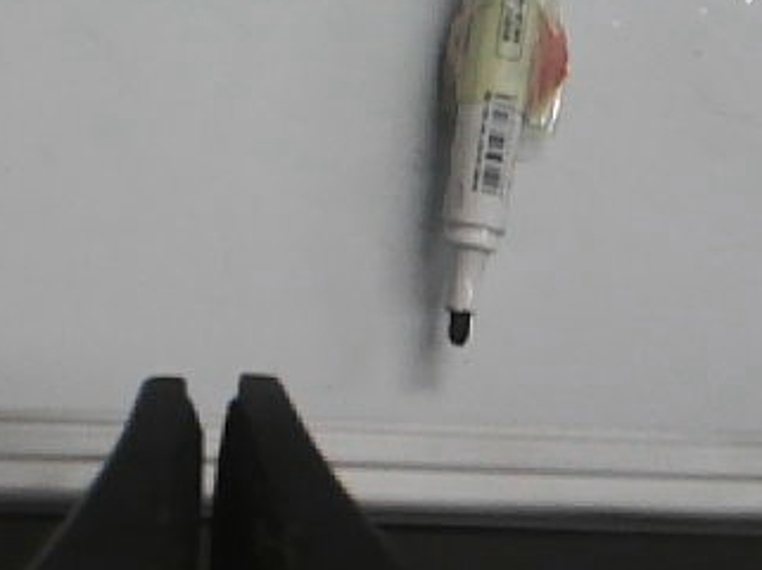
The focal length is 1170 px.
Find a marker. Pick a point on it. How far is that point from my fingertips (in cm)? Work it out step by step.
Where the fingertips would meet: pixel (211, 460), depth ≈ 11.6 cm
Marker: pixel (494, 32), depth ≈ 28.1 cm
Forward = object depth - fingertip depth = 28.1 - 11.6 = 16.5 cm
Right of the fingertips ≈ 6.7 cm
Down from the fingertips ≈ -5.6 cm
Distance = √(forward² + right² + down²) = √(16.5² + 6.7² + (-5.6)²) = 18.7 cm
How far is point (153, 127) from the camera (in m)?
0.292
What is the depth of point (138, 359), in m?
0.277
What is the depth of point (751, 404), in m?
0.290
